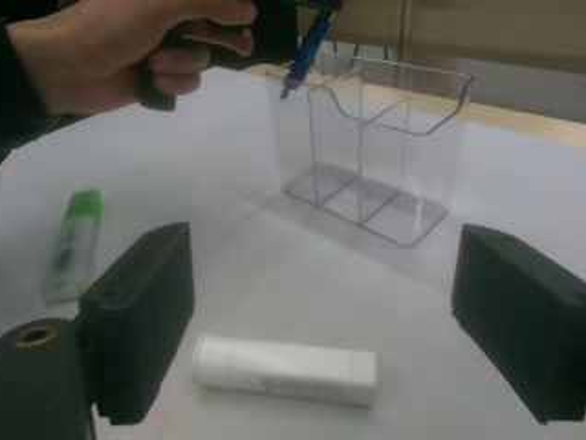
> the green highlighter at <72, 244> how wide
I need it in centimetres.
2.6 cm wide.
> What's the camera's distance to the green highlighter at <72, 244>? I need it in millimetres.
Estimated at 288 mm.
